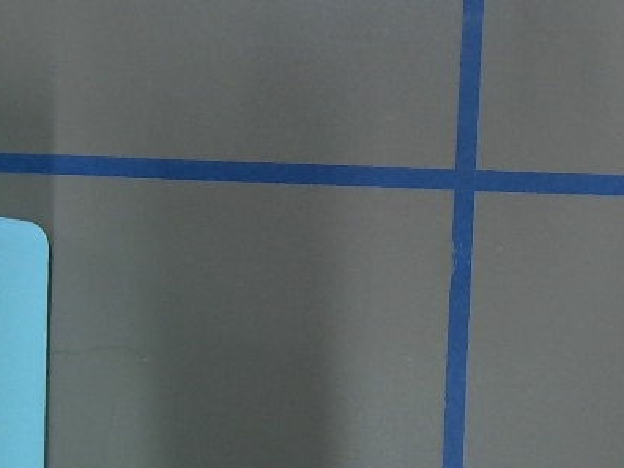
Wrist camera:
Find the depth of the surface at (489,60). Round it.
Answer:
35 centimetres or so.
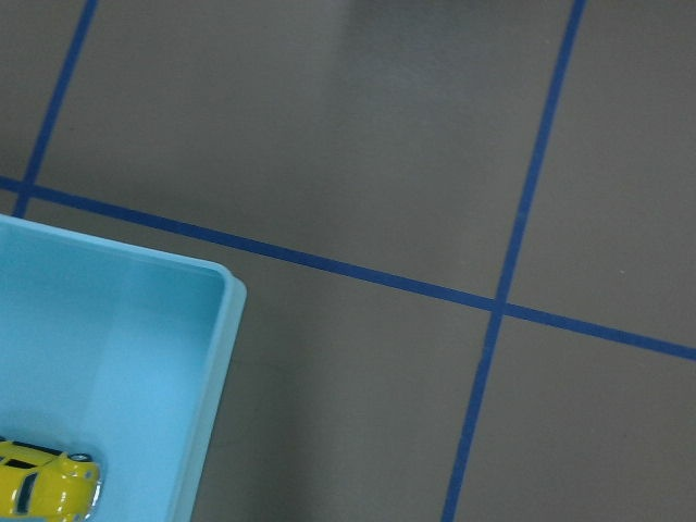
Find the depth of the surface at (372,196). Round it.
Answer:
42 centimetres or so.
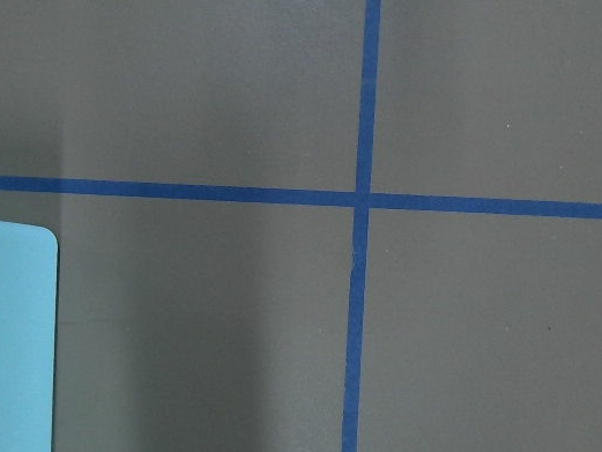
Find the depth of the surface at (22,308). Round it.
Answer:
31 centimetres or so.
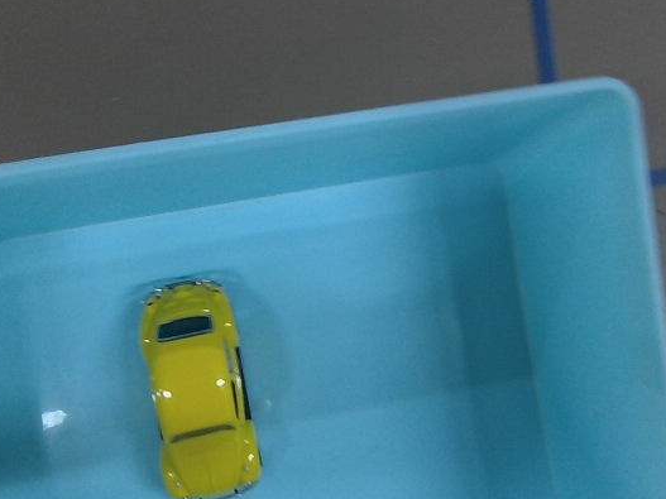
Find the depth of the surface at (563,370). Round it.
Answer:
30 centimetres or so.
